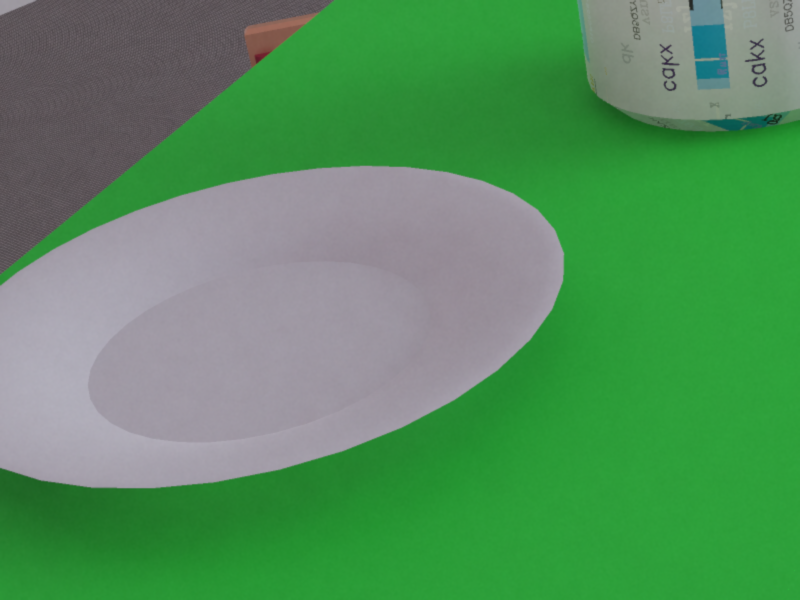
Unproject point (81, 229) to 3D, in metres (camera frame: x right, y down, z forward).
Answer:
(-0.089, -0.020, 0.465)

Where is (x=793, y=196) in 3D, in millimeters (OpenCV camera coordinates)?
(95, -25, 404)

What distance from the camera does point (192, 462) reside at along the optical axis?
322 mm

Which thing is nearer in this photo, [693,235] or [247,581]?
[247,581]

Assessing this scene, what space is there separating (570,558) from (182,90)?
4152 millimetres

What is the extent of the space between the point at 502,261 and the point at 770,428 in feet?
0.263

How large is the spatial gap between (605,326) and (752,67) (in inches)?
4.01

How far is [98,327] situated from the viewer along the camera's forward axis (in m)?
0.395

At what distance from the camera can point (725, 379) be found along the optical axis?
33.8cm

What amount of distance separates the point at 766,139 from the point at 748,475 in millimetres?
151

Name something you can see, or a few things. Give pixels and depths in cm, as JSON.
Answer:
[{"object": "plate", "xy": [265, 324], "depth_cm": 38.6}]

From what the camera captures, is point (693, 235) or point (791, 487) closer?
point (791, 487)

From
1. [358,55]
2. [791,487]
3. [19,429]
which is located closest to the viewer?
[791,487]

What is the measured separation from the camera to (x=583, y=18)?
461 mm

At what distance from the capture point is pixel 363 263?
405 millimetres

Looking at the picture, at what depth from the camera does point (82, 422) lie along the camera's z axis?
354 millimetres

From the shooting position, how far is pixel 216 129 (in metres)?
0.514

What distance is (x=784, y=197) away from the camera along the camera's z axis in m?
0.405
